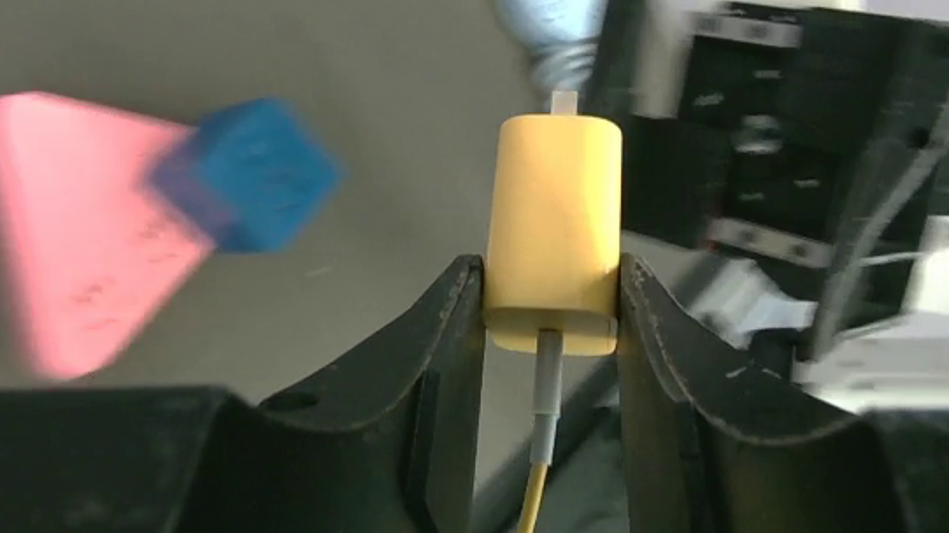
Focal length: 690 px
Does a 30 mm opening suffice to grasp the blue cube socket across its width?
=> No
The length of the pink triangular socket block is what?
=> In real life, the pink triangular socket block is about 121 mm long.
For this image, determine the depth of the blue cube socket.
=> The distance between the lens and the blue cube socket is 330 mm.
